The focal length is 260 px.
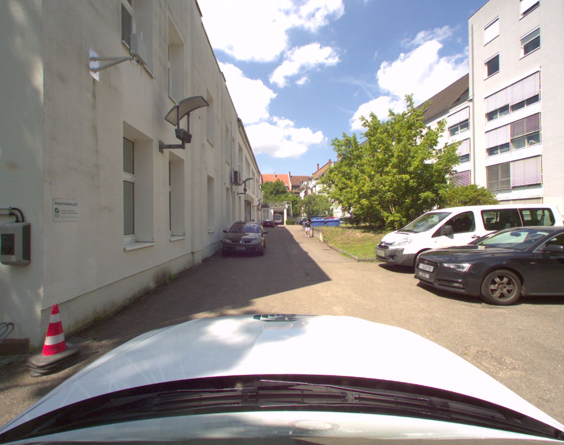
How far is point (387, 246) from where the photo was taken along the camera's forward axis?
804 cm

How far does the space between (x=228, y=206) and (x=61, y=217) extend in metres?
12.3

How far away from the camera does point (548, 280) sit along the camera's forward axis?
4834 mm

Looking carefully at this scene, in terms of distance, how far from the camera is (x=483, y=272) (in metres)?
4.81

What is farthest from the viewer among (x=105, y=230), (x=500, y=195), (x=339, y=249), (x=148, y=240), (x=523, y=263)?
(x=500, y=195)

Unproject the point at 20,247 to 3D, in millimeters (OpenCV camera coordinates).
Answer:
(-2952, 276, 2852)

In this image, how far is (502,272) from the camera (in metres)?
4.83

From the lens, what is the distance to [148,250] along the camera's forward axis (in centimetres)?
546

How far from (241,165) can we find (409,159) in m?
13.2

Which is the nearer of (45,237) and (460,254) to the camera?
(45,237)

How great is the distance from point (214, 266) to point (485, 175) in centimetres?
2645

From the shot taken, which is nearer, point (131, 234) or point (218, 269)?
point (131, 234)

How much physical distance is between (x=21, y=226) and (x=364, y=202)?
14.3 meters

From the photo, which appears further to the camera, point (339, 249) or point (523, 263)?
point (339, 249)

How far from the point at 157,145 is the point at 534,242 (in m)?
7.82

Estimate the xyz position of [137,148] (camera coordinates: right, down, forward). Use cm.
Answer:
(-314, -159, 550)

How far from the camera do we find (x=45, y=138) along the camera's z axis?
2964 mm

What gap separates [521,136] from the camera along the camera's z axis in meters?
21.1

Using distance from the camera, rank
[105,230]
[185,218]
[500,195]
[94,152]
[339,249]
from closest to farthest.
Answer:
1. [94,152]
2. [105,230]
3. [185,218]
4. [339,249]
5. [500,195]

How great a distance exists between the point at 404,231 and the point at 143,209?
743 centimetres

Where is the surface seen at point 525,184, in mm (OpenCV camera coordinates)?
(18689, -2948, 20998)

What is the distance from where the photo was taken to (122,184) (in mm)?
4465

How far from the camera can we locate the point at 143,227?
5.54m
